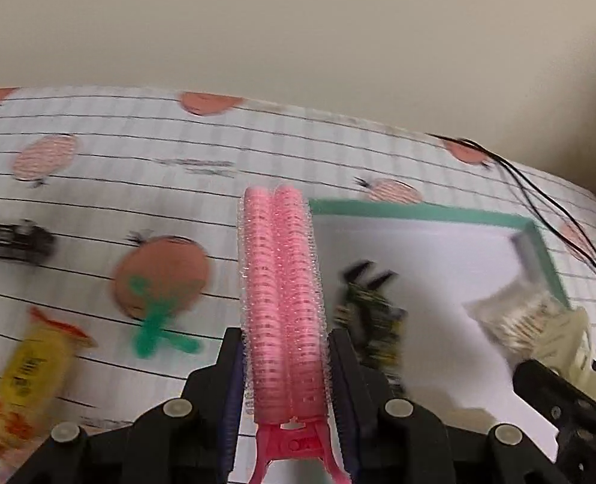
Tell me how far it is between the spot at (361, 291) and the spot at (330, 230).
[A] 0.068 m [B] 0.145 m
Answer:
[A] 0.068 m
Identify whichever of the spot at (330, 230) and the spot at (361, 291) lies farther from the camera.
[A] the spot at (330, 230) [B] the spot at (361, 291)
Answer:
[A] the spot at (330, 230)
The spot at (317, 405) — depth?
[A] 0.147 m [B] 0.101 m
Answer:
[B] 0.101 m
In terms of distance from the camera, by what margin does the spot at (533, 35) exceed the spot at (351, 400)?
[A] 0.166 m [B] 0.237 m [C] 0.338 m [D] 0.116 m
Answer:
[B] 0.237 m
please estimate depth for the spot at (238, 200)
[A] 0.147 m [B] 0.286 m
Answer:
[B] 0.286 m
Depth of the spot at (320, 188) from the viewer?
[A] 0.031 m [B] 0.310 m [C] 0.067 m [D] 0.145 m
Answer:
[B] 0.310 m
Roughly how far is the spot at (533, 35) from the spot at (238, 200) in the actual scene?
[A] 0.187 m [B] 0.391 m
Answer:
[B] 0.391 m
